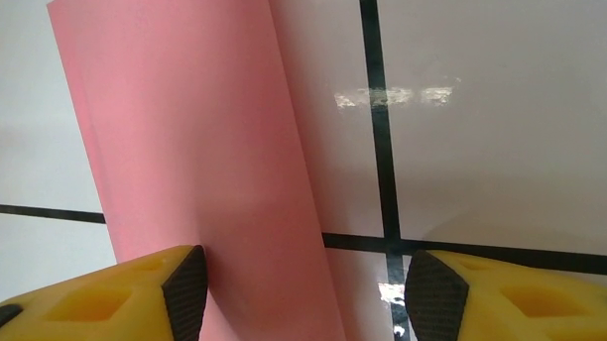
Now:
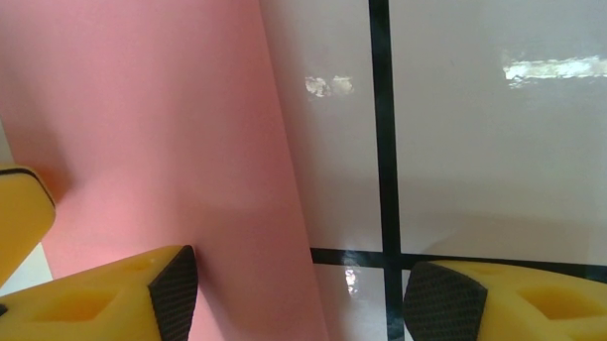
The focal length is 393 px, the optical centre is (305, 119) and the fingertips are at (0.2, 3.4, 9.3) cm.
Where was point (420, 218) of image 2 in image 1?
[416, 208]
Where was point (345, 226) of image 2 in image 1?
[351, 215]
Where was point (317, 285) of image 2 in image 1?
[329, 269]
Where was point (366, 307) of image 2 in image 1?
[372, 290]
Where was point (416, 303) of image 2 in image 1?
[414, 288]
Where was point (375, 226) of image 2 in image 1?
[376, 214]
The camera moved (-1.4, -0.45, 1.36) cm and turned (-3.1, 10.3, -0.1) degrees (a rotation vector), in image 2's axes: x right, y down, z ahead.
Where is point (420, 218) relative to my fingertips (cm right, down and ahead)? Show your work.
Match in image 1: (416, 208)
Lens distortion: small
Corrected for the turn = (416, 208) rotated by (3.1, -10.3, 0.1) degrees = (342, 183)
Shift in x = 342 - 420 = -78 px
Pixels from centre = 342 - 305 = 37 px
Depth = (focal length * move right - pixels from centre * move ahead) / shift = (393 * (-1.4) - 37 * 1.36) / (-78) = (-550.2 - 50.32) / (-78) = -600.52 / (-78) = 7.7 cm
Right of the camera = (x - centre x) * depth / focal length = (420 - 305) * 7.7 / 393 = 2.3 cm
Down from the camera = (y - centre y) * depth / focal length = (218 - 119) * 7.7 / 393 = 1.9 cm
From the fingertips = (right, down, depth) - fingertips = (2.3, 1.9, 7.7) - (0.2, 3.4, 9.3) = (2.1, -1.5, -1.6) cm
Between the fingers? no
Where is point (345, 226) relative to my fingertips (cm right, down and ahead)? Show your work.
Match in image 1: (351, 215)
Lens distortion: small
Corrected for the turn = (351, 215) rotated by (3.1, -10.3, 0.1) degrees = (280, 192)
Shift in x = 280 - 345 = -65 px
Pixels from centre = 280 - 305 = -25 px
Depth = (focal length * move right - pixels from centre * move ahead) / shift = (393 * (-1.4) - (-25) * 1.36) / (-65) = (-550.2 - (-34)) / (-65) = -516.2 / (-65) = 7.9 cm
Right of the camera = (x - centre x) * depth / focal length = (345 - 305) * 7.9 / 393 = 0.8 cm
Down from the camera = (y - centre y) * depth / focal length = (226 - 119) * 7.9 / 393 = 2.2 cm
From the fingertips = (right, down, depth) - fingertips = (0.8, 2.2, 7.9) - (0.2, 3.4, 9.3) = (0.6, -1.2, -1.4) cm
Between the fingers? maybe
